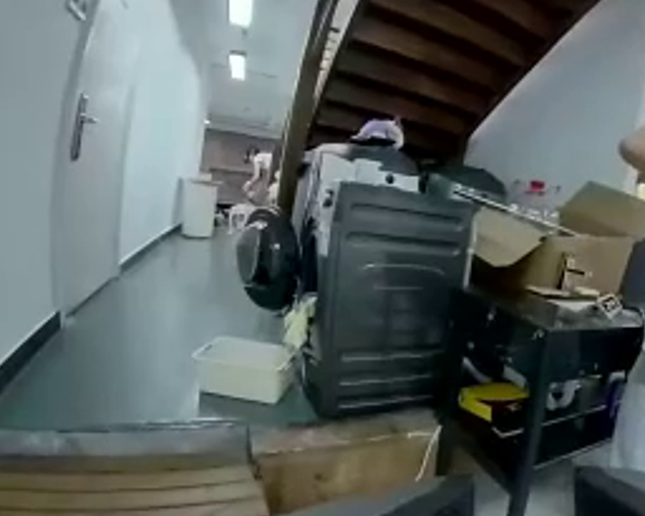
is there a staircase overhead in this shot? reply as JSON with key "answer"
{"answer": "yes"}
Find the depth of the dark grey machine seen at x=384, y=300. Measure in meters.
1.37 m
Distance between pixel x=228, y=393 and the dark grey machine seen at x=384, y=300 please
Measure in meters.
0.74 m
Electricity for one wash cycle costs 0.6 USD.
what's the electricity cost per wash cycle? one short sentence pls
One wash cycle costs 0.6 USD in electricity.
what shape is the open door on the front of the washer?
round, like a disc
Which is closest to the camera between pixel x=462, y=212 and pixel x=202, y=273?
pixel x=462, y=212
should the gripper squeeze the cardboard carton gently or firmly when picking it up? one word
Gently
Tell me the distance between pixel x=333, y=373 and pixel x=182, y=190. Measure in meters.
4.85 m
